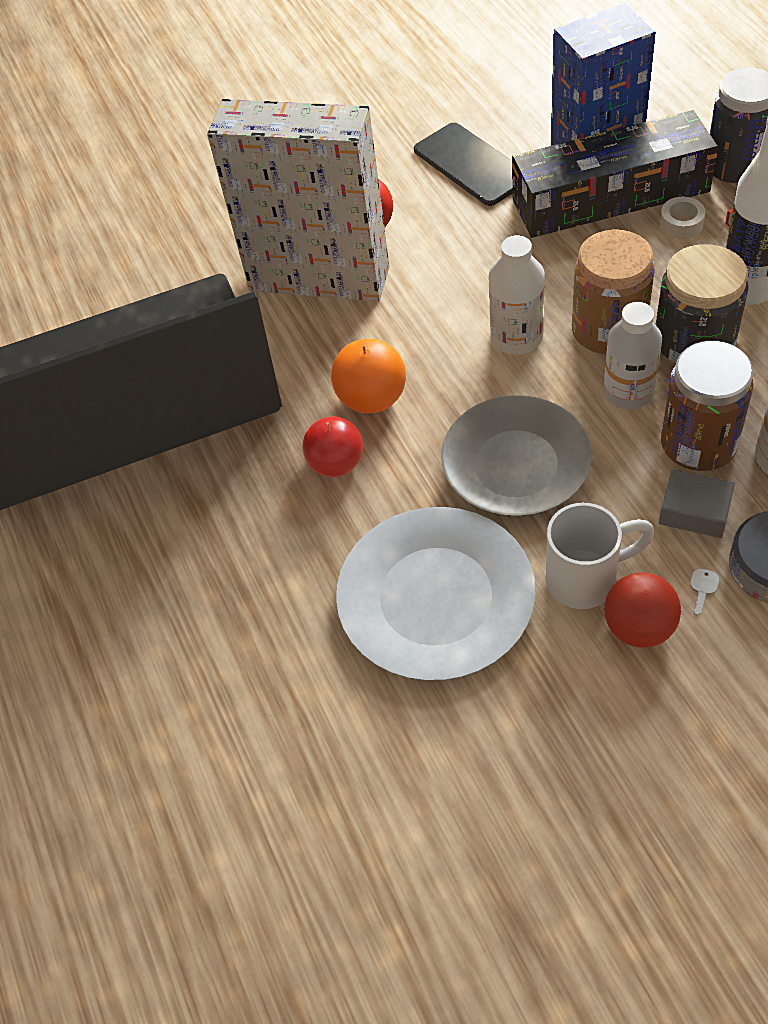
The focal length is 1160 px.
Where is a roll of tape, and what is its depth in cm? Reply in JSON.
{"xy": [682, 226], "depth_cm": 131.6}
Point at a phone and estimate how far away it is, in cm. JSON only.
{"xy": [468, 162], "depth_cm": 142.8}
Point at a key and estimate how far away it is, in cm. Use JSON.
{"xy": [703, 586], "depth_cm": 107.6}
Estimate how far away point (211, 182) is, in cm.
146.6
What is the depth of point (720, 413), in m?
1.070
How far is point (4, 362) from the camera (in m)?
1.310
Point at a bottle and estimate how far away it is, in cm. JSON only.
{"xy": [632, 358], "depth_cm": 113.8}
